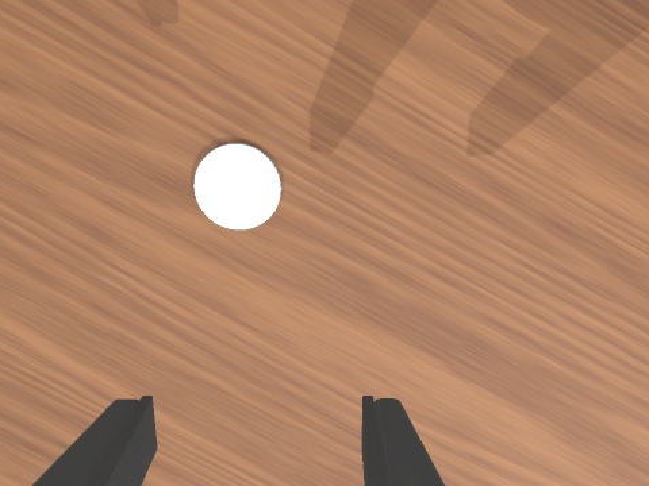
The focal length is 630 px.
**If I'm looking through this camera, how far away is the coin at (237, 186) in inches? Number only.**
7.2

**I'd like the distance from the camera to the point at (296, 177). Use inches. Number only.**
7.2

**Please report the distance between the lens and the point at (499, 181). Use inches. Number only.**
7.1

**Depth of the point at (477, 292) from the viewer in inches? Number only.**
7.5

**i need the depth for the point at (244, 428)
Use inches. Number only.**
8.1

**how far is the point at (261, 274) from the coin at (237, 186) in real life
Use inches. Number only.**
1.1

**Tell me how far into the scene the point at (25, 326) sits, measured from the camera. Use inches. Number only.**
7.9

